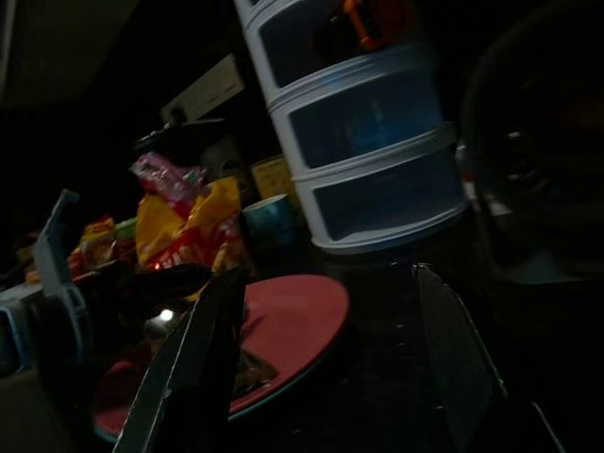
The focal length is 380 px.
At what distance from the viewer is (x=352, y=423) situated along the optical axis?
19.9 cm

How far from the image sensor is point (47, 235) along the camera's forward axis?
291mm

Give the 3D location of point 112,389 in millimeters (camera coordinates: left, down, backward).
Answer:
(143, 133, -288)

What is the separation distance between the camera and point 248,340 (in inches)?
12.80

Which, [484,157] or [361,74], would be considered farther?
[361,74]

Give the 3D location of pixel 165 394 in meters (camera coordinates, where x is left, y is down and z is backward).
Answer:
(0.023, 0.030, -0.064)

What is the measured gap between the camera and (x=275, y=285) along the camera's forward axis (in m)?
0.412

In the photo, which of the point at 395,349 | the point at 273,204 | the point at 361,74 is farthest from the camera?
the point at 273,204

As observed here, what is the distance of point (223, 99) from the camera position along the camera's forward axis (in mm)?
900

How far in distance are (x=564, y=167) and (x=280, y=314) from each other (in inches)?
10.00

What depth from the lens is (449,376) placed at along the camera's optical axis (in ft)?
0.270

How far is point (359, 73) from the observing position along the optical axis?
0.433 meters

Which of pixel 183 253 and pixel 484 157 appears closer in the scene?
pixel 484 157

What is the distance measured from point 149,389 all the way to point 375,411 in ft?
0.554

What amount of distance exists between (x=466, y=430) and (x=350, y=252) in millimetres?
430

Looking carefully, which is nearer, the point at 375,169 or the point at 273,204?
the point at 375,169

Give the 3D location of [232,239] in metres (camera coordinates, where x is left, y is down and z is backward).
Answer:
(0.093, 0.031, -0.525)

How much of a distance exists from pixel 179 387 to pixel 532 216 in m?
0.270

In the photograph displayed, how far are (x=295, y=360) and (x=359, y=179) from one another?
300mm

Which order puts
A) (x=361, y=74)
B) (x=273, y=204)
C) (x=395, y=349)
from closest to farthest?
(x=395, y=349) < (x=361, y=74) < (x=273, y=204)

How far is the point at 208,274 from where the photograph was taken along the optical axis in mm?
376

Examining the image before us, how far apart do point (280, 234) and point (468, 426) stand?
0.595 m

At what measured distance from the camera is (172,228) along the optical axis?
0.522 metres
